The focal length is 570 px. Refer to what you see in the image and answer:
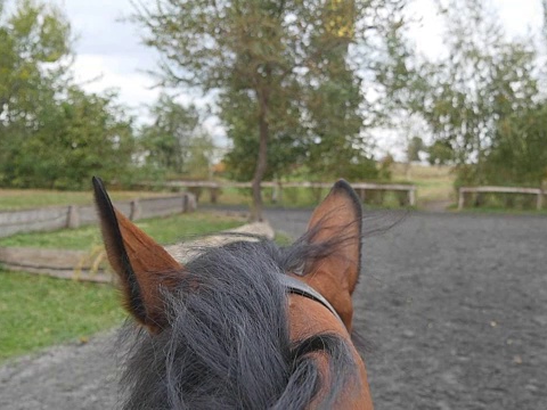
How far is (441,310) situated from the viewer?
6337 mm

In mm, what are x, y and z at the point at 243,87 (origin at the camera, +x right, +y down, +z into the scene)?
(-563, -2217, 10833)

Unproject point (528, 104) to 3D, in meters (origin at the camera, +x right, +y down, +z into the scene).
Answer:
(8.90, -3.53, 19.64)

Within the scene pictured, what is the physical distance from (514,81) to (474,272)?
13.4 metres

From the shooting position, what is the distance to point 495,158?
20.6 meters

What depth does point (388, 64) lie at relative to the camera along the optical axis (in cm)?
1226

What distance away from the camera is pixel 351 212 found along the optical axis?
161cm

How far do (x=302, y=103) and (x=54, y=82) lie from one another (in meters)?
9.20

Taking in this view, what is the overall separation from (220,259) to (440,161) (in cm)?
2117

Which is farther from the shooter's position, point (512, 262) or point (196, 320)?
point (512, 262)

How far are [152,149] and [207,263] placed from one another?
56.2 ft

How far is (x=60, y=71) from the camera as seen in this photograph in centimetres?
1740

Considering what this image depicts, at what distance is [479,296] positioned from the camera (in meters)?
6.97

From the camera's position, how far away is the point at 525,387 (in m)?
4.06

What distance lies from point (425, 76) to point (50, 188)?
13.1 meters

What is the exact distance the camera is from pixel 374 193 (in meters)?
20.7

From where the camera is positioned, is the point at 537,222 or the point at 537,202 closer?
the point at 537,222

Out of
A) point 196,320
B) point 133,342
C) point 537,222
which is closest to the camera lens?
point 196,320

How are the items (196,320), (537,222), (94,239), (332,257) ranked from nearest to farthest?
(196,320) < (332,257) < (94,239) < (537,222)

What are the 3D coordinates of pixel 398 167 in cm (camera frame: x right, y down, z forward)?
(557, -165, 2535)

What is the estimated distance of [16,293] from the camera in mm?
5771

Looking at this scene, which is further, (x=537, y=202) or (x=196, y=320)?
(x=537, y=202)

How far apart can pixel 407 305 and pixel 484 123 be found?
15.6 m
